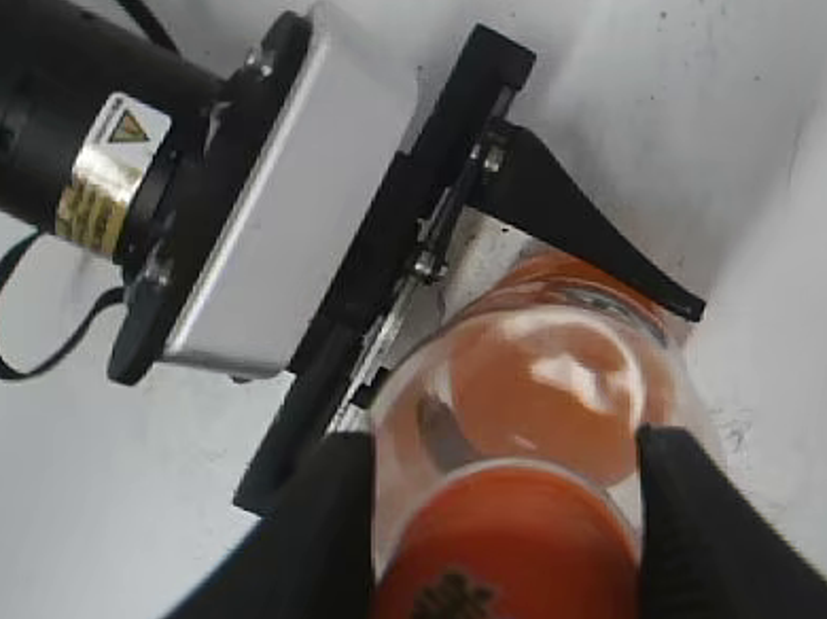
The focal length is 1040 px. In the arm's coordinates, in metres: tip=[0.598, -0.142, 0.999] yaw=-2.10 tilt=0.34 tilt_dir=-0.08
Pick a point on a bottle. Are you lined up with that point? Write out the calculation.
Bottle: at (507, 501)
Where the gripper would land: (510, 515)
Error right in the picture ~ 0.001 m
Error up in the picture ~ 0.005 m
Picture right, in the arm's axes = (cos(yaw), sin(yaw)) = (cos(-2.10), sin(-2.10)) = (-0.505, -0.863)
Picture up, in the arm's axes = (-sin(yaw), cos(yaw)) = (0.863, -0.505)
Move = error right * picture right + error up * picture up = 0.001 * (-0.505, -0.863) + 0.005 * (0.863, -0.505) = (0.004, -0.003) m
Target = tip + move = (0.598, -0.142) + (0.004, -0.003) = (0.602, -0.145) m
Length of the move = sqrt(0.004**2 + (-0.003)**2) = 0.005 m
Lined up (within 0.02 m)? 0.005 < 0.02, so yes
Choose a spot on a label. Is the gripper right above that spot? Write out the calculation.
Label: at (126, 134)
Where the gripper would land: (510, 515)
Error right in the picture ~ -0.109 m
Error up in the picture ~ 0.049 m
Picture right, in the arm's axes = (cos(yaw), sin(yaw)) = (cos(-2.10), sin(-2.10)) = (-0.505, -0.863)
Picture up, in the arm's axes = (-sin(yaw), cos(yaw)) = (0.863, -0.505)
Move = error right * picture right + error up * picture up = -0.109 * (-0.505, -0.863) + 0.049 * (0.863, -0.505) = (0.097, 0.069) m
Target = tip + move = (0.598, -0.142) + (0.097, 0.069) = (0.695, -0.073) m
Length of the move = sqrt(0.097**2 + 0.069**2) = 0.119 m
Lined up (within 0.02 m)? 0.119 >= 0.02, so no
